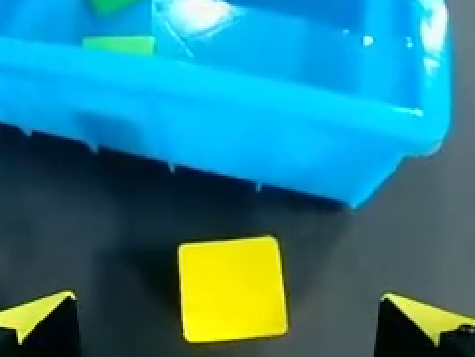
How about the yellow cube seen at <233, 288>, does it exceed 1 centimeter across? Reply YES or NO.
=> YES
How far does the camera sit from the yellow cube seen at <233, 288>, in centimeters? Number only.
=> 11.7
